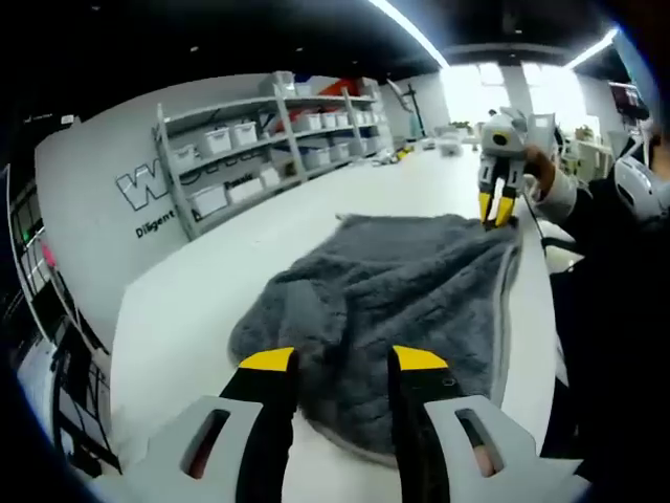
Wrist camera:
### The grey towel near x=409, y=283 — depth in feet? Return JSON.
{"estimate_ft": 0.7}

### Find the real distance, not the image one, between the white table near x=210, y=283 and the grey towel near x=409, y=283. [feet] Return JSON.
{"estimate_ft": 1.3}

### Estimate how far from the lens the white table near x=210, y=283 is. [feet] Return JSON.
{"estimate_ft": 1.4}

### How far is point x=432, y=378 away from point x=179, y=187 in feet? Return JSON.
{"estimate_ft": 7.3}

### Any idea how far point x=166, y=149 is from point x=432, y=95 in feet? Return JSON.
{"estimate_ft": 19.2}

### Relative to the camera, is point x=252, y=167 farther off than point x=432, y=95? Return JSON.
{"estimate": false}

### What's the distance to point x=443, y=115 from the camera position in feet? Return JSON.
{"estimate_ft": 14.5}

